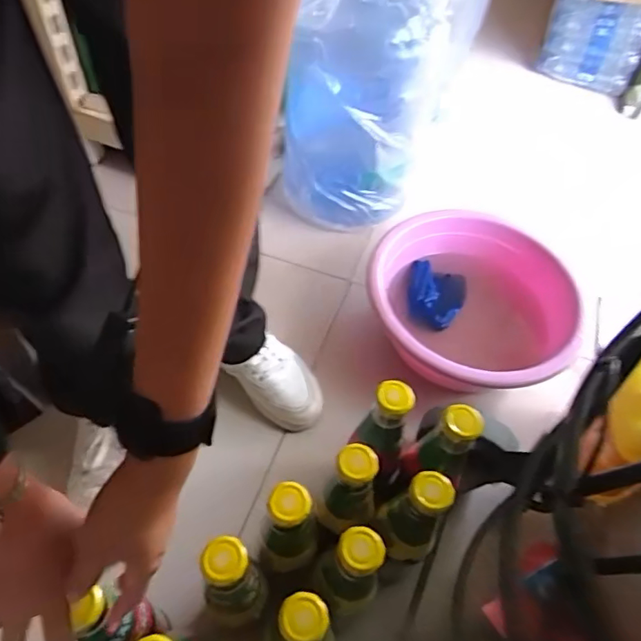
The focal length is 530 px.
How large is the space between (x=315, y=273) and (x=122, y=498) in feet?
2.641

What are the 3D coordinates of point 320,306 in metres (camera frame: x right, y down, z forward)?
(0.001, -0.028, 1.065)

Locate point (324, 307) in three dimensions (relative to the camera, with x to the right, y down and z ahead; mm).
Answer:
(8, -27, 1059)

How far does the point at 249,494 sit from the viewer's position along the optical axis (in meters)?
0.761

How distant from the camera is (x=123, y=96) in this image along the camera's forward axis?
1.649 ft

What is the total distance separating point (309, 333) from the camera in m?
1.055

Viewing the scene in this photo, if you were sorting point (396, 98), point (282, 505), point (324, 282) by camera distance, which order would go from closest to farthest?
1. point (282, 505)
2. point (396, 98)
3. point (324, 282)

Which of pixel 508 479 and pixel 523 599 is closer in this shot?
pixel 523 599

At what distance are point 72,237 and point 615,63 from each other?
1499 millimetres

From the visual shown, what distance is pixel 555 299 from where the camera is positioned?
88.0cm

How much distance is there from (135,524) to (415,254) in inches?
28.66

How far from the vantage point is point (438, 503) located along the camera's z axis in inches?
18.74

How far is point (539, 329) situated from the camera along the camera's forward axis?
2.939ft

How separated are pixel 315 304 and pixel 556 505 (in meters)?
0.579

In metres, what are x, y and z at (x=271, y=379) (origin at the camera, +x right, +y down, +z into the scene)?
(-0.073, 0.088, 0.793)

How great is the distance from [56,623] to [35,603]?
20mm

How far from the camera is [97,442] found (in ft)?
2.229

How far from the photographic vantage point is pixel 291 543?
53.1 centimetres

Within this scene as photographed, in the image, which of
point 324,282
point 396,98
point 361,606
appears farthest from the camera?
point 324,282

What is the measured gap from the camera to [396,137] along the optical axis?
2.907 ft

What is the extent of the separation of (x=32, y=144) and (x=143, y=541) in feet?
1.068

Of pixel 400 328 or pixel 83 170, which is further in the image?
pixel 400 328

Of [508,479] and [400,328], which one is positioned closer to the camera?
[508,479]
